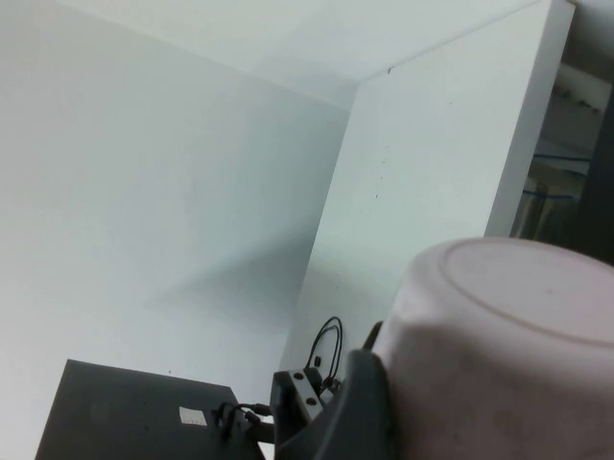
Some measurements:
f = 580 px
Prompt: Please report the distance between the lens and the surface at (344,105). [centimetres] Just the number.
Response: 132.1

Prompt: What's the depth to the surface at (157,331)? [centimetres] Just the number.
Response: 128.1

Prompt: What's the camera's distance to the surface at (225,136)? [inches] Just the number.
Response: 50.1

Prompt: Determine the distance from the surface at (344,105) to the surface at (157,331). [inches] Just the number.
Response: 25.9

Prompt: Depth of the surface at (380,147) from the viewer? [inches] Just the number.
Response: 39.4

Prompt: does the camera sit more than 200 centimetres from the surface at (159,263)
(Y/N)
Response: N.

